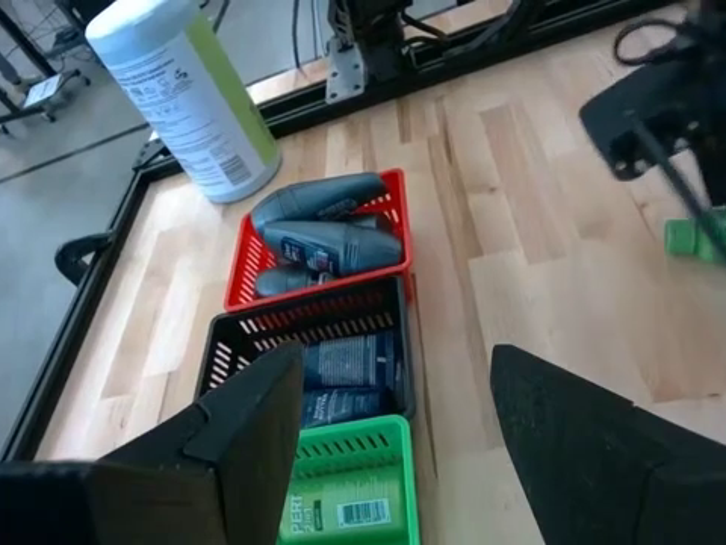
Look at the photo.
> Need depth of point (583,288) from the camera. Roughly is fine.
That's 35 centimeters.
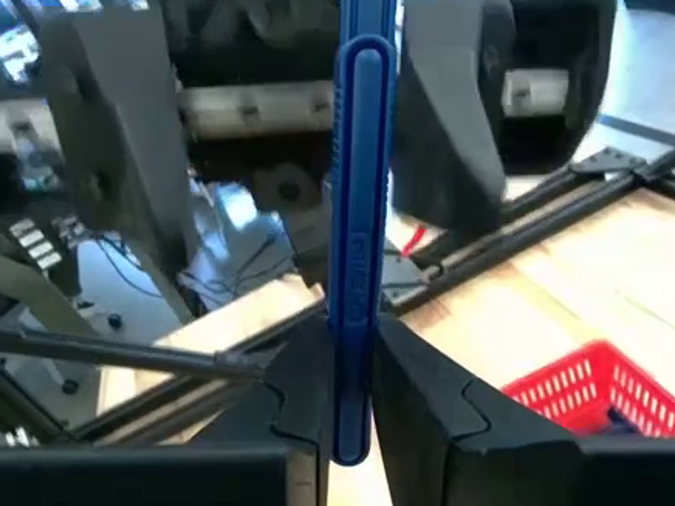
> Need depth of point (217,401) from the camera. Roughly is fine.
That's 57 centimeters.
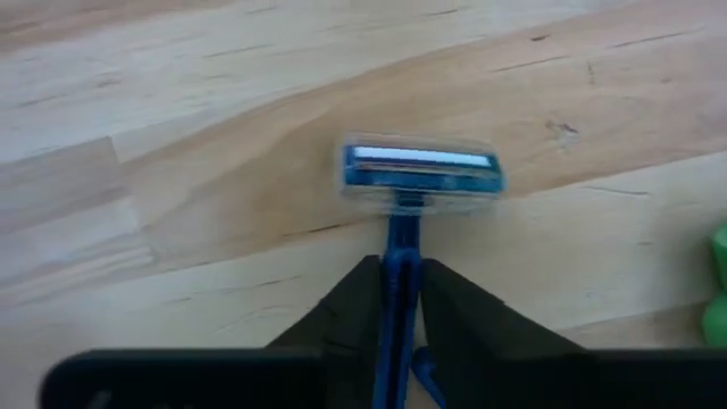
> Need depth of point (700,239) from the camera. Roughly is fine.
That's 11 centimeters.
